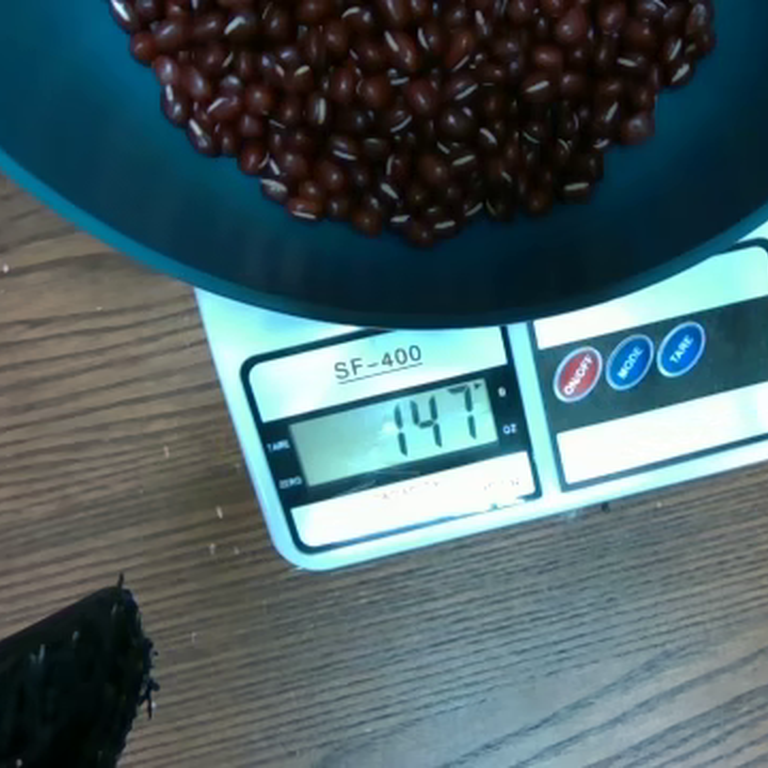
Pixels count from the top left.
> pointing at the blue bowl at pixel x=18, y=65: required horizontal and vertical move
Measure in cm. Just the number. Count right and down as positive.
(-7.3, -7.0)
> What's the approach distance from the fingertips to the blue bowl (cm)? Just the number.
4.8
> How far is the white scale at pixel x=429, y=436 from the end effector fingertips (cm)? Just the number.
9.3
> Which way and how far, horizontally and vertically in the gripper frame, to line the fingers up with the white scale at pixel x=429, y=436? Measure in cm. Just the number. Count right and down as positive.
(-1.5, 2.1)
